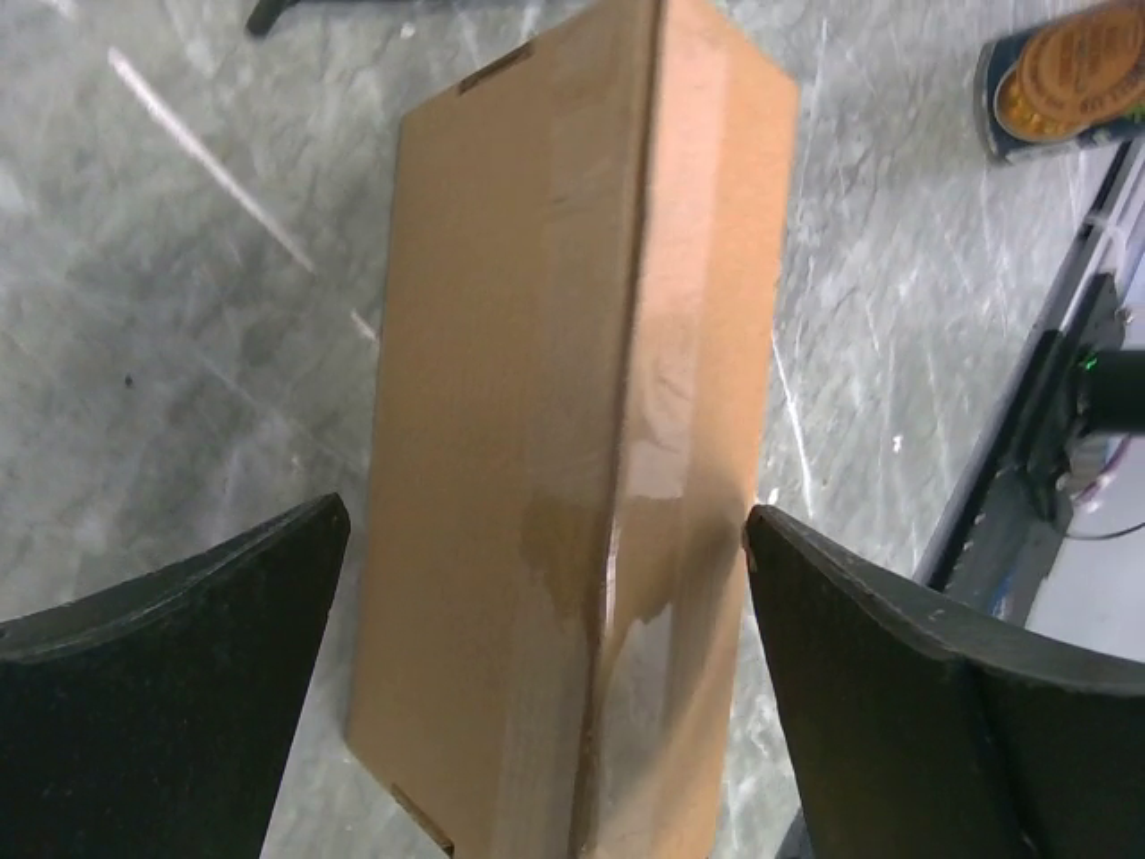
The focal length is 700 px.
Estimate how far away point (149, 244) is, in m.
0.162
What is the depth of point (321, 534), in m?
0.135
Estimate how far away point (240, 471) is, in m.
0.178
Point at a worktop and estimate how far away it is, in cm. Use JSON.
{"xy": [179, 269], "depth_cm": 16.7}
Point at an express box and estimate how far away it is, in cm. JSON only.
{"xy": [573, 448], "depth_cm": 13.5}
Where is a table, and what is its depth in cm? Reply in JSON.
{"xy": [179, 323], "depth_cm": 16.7}
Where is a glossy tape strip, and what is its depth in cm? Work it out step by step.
Pixel: (670, 412)
Edge pixels: (531, 425), (694, 437)
Size in the image = √((694 − 531)² + (437 − 425)²) = 163 px
Actual size ≈ 3.3 cm
Depth = focal length × actual size / size in the image = 700 × 3.3 / 163 = 14.2 cm
